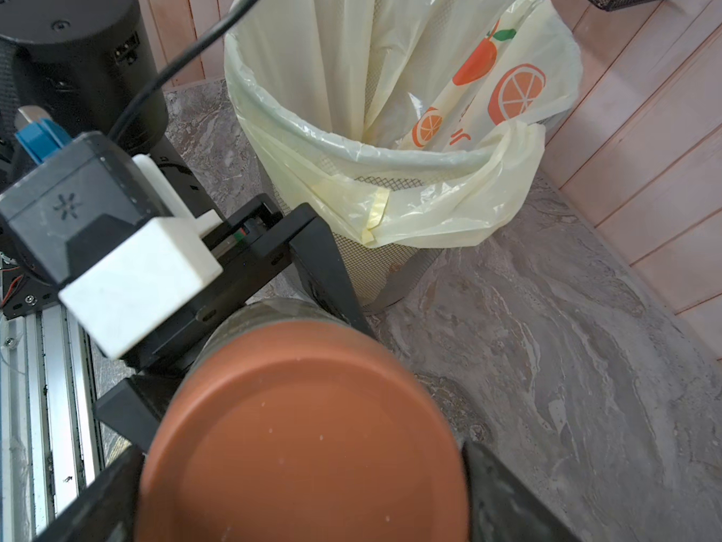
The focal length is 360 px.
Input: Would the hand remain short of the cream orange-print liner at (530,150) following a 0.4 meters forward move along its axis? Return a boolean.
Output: false
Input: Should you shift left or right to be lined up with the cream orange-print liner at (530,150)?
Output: right
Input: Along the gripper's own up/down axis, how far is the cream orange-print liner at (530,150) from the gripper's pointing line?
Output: 0.049 meters up
